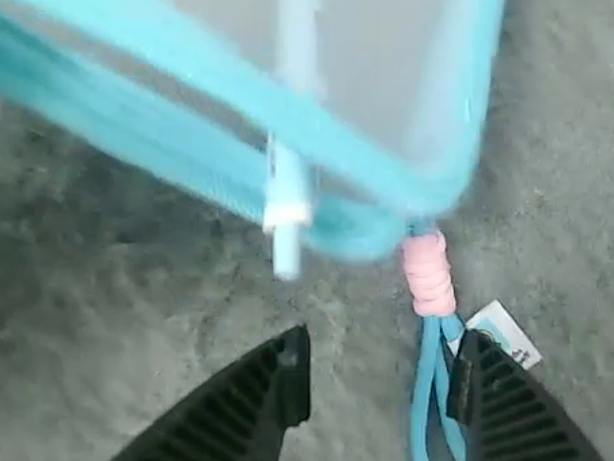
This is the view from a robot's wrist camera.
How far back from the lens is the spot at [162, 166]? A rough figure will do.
14 centimetres.
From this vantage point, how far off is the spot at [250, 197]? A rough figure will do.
The spot at [250, 197] sits about 14 centimetres away.
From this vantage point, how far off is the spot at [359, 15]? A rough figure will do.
22 centimetres.
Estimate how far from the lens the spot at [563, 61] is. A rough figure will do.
It's roughly 24 centimetres from the lens.
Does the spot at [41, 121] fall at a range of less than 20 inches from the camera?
Yes.
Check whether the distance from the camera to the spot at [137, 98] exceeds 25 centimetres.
No.
